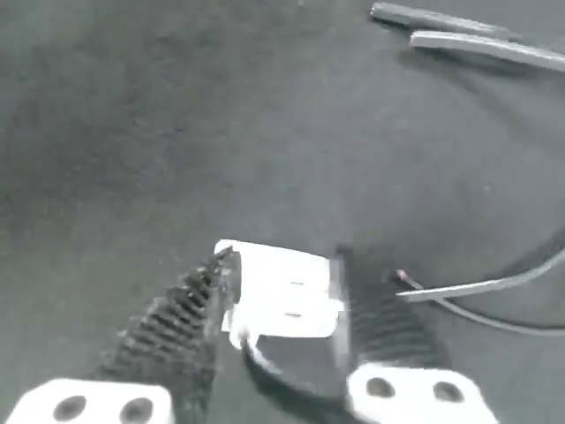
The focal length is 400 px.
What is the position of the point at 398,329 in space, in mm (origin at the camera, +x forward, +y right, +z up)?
(95, 29, -29)

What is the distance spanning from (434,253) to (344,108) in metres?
0.075

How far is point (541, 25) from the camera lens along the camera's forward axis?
6.19 inches

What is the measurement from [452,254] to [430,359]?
0.332ft

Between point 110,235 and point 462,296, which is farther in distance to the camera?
point 462,296

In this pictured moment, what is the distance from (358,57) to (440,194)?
6.6 centimetres

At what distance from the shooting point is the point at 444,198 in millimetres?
170

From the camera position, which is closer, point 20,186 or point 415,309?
point 20,186

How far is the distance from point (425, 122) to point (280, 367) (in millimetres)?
122

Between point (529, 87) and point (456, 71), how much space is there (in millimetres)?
33

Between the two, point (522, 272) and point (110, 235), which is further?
point (522, 272)

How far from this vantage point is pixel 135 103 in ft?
0.475

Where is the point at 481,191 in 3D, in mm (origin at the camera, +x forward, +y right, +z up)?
(172, 87, 7)

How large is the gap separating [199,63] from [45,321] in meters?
0.118

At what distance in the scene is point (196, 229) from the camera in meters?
0.159

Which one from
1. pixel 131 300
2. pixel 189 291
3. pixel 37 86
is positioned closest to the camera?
pixel 189 291

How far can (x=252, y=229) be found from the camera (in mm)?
162

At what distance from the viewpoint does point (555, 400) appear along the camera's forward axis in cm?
20.8

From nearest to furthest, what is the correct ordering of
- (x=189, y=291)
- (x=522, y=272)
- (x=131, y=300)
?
1. (x=189, y=291)
2. (x=131, y=300)
3. (x=522, y=272)

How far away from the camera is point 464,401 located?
7.3 cm

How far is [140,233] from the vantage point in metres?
0.157

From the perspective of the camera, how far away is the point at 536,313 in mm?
192

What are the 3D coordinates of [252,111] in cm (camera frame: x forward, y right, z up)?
(15.1, -1.0, 3.6)
